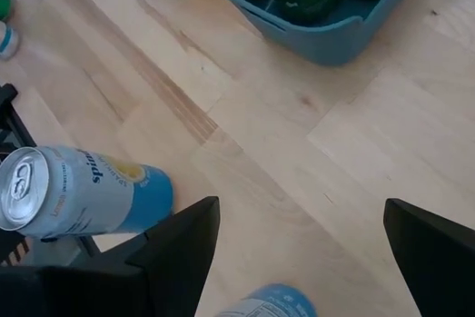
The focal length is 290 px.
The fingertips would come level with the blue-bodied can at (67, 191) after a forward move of 7.3 centimeters.
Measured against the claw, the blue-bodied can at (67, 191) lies left.
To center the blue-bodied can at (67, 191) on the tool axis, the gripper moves 14.6 centimeters to the left and 3.3 centimeters down.
